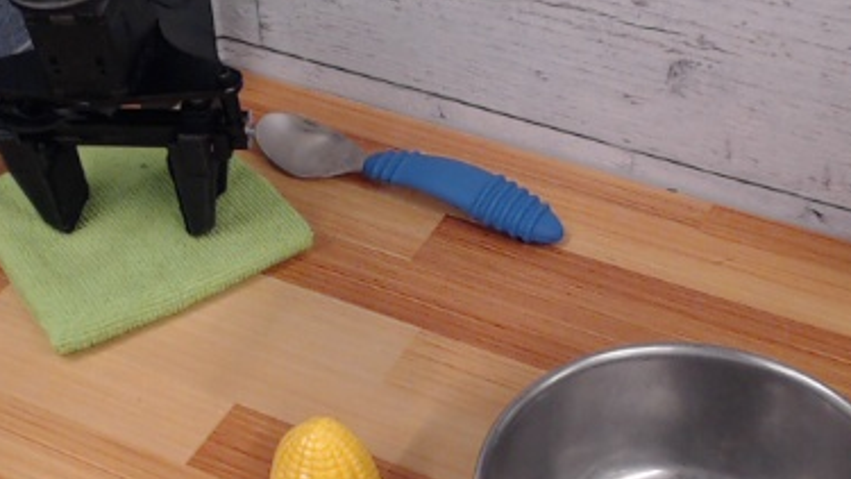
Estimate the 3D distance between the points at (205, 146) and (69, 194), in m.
0.074
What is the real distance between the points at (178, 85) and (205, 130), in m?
0.018
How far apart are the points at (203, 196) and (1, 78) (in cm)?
8.1
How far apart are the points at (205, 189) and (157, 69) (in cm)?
4.6
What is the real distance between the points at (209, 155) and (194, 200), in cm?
2.4
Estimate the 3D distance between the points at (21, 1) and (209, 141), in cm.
8.1
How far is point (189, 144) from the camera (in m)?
0.484
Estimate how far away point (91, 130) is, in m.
0.498
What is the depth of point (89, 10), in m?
0.449
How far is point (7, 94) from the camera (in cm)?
48.5
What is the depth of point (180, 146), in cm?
48.6
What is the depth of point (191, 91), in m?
0.475
